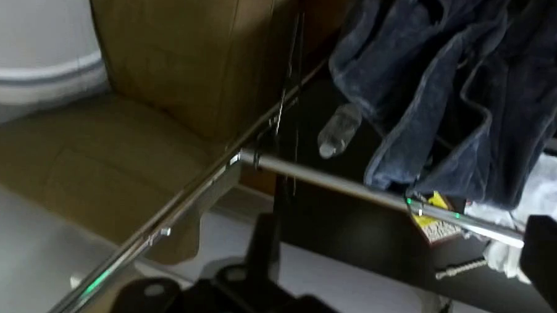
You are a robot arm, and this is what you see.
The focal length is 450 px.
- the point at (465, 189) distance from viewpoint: 73.4 cm
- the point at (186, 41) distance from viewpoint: 122.0 cm
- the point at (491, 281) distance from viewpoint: 111.3 cm
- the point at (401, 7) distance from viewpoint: 123.6 cm
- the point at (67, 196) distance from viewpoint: 115.8 cm
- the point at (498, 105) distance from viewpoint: 94.8 cm
